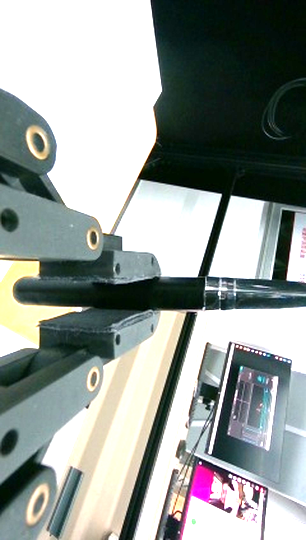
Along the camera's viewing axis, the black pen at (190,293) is 0.3 feet out.
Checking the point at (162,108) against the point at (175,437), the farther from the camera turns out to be the point at (162,108).
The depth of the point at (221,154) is 4.4 feet.
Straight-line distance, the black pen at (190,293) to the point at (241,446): 5.4 feet.
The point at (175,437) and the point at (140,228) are 3.5 feet apart.
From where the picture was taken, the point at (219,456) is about 4.6 feet away.
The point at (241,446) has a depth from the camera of 4.6 feet.
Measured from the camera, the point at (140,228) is 5.4 feet away.
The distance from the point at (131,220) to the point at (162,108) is 2.1 feet.
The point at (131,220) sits 5.5 feet from the camera.
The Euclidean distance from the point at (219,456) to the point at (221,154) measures 4.9 feet.
